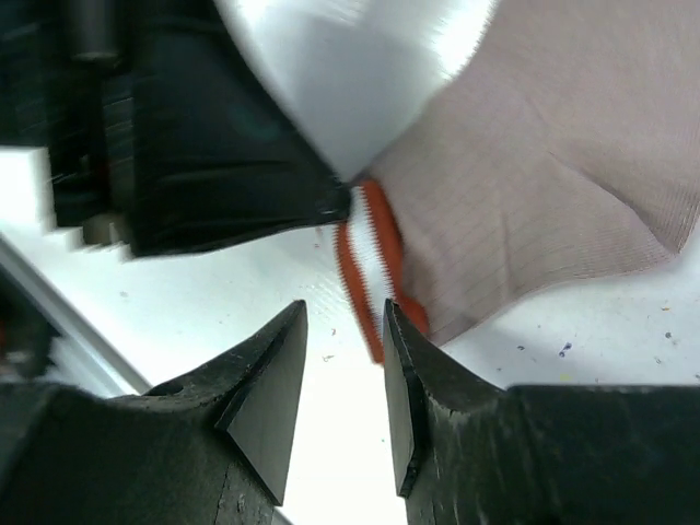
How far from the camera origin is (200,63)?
115 mm

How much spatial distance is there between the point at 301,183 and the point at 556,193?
3.58 inches

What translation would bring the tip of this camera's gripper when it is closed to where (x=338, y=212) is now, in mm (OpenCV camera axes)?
(-3, -37, 20)

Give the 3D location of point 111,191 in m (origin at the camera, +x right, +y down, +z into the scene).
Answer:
(-0.065, -0.018, 0.111)

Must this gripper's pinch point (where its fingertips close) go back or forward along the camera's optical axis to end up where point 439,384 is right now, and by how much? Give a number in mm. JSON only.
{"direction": "back", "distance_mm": 70}

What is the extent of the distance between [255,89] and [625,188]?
124 mm

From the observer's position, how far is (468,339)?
17.8 cm

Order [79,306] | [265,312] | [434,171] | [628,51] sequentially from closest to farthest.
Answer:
[628,51]
[434,171]
[265,312]
[79,306]

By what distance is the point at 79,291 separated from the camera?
31.6 cm

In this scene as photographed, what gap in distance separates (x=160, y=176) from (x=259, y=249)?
0.108 m

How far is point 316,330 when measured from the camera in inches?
8.50

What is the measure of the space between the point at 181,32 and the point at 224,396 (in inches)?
3.62

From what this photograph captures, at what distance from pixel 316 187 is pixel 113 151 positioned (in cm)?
6.9

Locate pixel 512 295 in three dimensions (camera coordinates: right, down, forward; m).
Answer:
(0.060, 0.014, 0.167)

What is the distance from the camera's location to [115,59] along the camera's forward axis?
0.329ft

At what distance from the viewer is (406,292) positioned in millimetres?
186

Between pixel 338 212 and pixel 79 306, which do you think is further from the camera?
pixel 79 306

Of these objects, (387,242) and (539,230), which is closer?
(539,230)

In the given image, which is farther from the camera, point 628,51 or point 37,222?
point 37,222

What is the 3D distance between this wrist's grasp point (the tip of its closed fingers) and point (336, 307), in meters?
0.059

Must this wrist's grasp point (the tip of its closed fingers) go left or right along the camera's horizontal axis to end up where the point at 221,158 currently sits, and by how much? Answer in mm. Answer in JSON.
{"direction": "left", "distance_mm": 37}

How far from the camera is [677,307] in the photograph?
0.141 metres

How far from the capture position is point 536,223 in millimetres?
158

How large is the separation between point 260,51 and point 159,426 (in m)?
0.198

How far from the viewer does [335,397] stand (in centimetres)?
21.8

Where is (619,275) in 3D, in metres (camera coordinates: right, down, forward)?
(0.090, 0.005, 0.147)

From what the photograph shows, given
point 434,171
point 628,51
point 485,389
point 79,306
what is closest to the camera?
point 485,389
